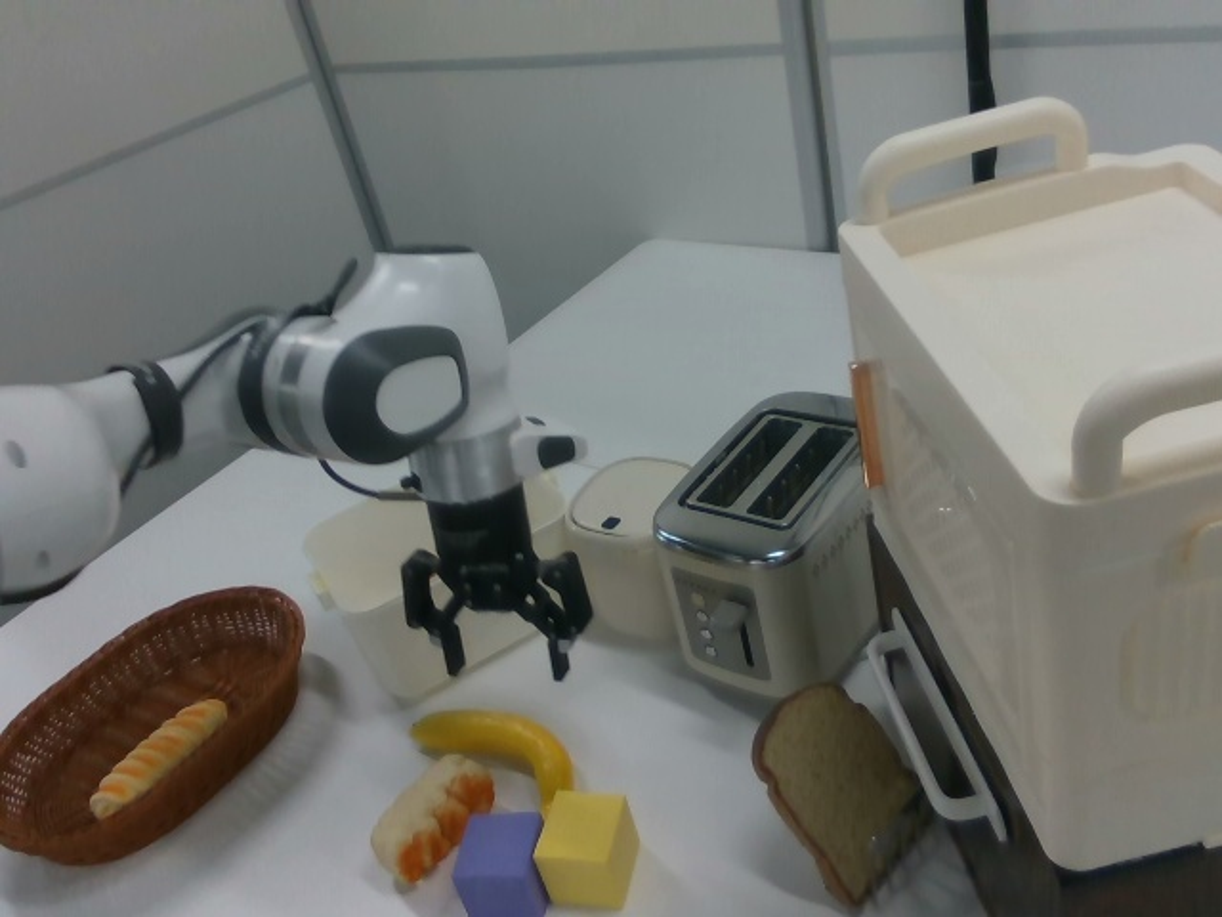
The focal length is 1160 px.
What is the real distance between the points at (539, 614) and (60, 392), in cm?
39.3
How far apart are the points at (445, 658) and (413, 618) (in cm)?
4.2
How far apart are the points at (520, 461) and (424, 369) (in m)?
0.124
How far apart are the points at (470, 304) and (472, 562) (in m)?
0.193
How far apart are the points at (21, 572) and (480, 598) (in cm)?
38.5
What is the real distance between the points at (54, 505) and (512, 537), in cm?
35.5
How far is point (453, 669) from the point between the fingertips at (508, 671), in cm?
4.5
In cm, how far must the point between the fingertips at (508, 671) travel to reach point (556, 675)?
4.8
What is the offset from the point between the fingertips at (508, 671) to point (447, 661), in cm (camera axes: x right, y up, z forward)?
-4.9, 0.8, 0.1
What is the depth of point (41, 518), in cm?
56.4
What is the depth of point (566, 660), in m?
0.902
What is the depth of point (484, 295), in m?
0.799
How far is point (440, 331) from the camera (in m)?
0.770
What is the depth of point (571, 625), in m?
0.880
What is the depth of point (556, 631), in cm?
88.7
